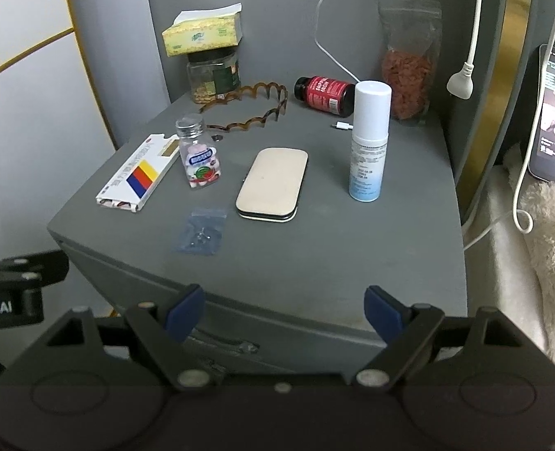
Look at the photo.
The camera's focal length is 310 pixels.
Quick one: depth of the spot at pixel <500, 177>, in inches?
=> 11.3 in
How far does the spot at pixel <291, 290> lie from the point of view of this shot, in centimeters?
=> 24.2 cm
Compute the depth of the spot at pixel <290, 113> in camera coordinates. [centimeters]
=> 43.6 cm
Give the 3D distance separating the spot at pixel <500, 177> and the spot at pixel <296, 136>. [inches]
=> 10.6 in
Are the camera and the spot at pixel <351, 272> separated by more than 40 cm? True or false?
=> false
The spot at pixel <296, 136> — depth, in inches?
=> 15.3 in
